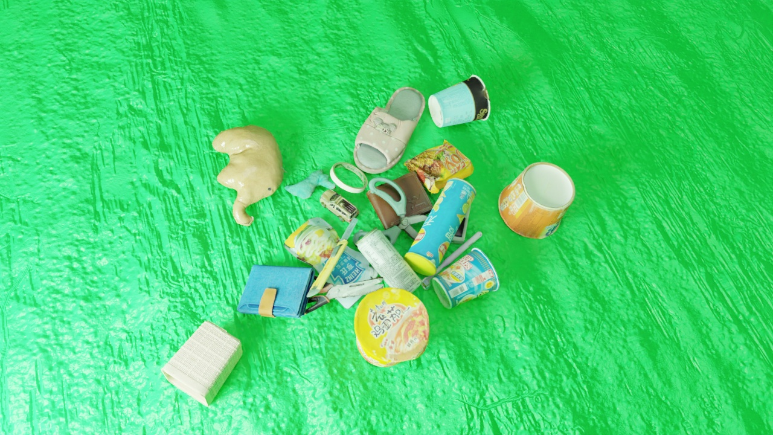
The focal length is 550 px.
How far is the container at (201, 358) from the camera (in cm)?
97.0
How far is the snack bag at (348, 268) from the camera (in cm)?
112.1
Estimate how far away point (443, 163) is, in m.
1.233
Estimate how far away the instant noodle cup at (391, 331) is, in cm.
103.0
